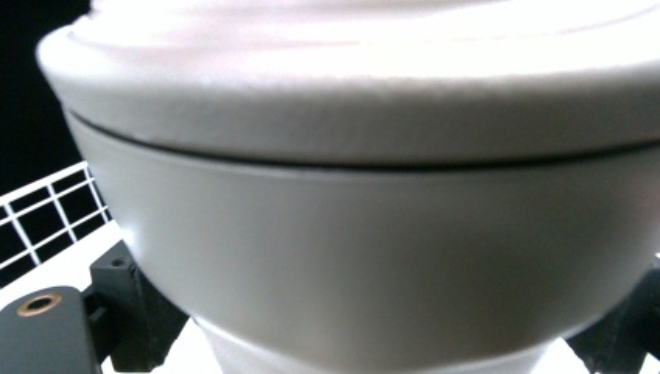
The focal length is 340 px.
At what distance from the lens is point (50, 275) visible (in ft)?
0.718

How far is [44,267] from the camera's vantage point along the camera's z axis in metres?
0.227

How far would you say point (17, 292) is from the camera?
20.8cm
